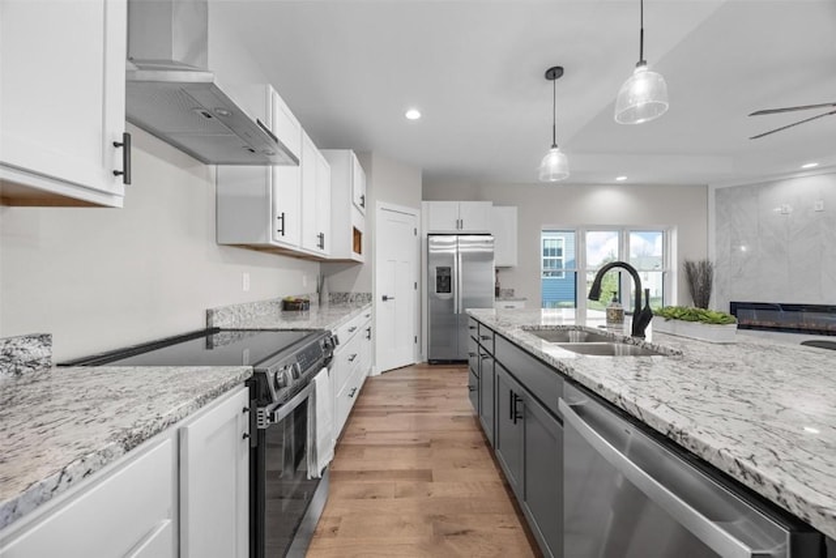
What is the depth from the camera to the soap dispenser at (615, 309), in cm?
200.0
